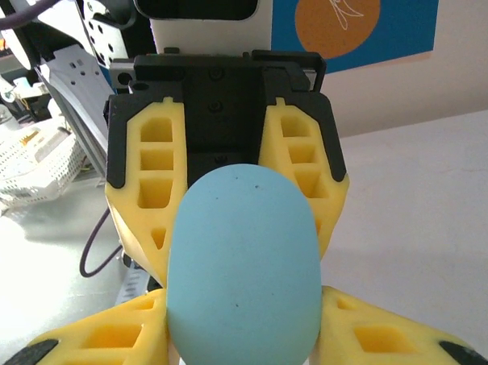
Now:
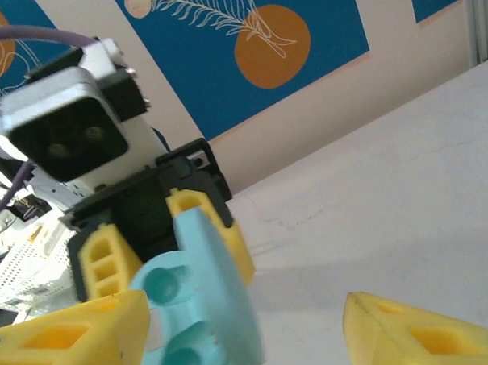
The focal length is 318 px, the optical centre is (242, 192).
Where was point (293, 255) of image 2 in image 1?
hidden
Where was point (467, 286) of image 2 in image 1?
[473, 308]
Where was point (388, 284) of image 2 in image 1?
[391, 284]
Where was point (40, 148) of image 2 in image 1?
moved
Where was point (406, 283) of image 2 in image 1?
[410, 288]
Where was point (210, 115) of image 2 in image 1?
hidden
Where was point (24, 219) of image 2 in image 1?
[19, 122]
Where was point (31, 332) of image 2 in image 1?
on the gripper
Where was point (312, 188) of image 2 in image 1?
hidden
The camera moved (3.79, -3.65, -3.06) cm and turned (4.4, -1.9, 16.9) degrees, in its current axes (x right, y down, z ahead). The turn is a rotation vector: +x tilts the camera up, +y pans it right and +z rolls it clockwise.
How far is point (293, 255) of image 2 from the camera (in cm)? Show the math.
Match in image 1: hidden, so can't triangulate
Depth ~ 52.8 cm
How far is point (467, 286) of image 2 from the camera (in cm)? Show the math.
Match in image 1: (473, 308)
Lens distortion: small
Without the rotation = (473, 308) rotated by (-4.4, 1.9, -16.9) degrees = (524, 261)
Disparity in x = 524 - 467 = 57 px
Pixels from centre = 524 - 242 = 282 px
Depth = (focal length * move right - pixels from centre * move ahead) / disparity = (318 * 3.79 - 282 * (-3.06)) / 57 = (1205.22 - (-862.92)) / 57 = 2068.14 / 57 = 36.3 cm
